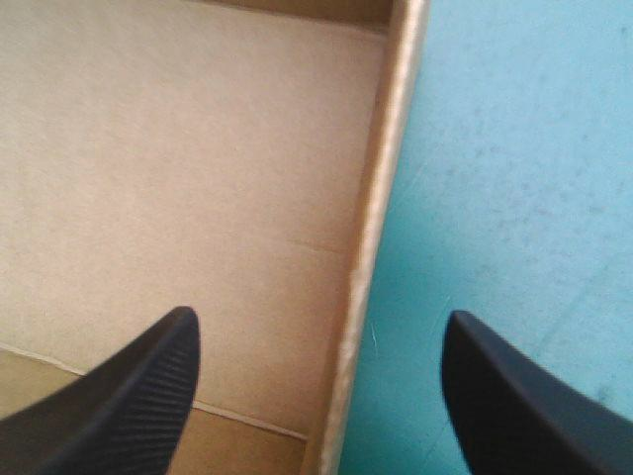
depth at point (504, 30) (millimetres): 199
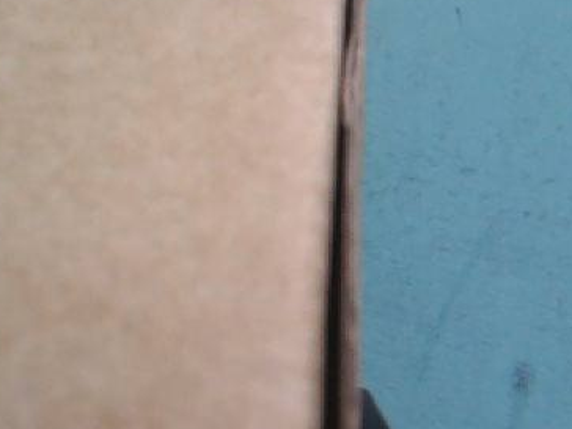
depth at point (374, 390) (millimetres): 252
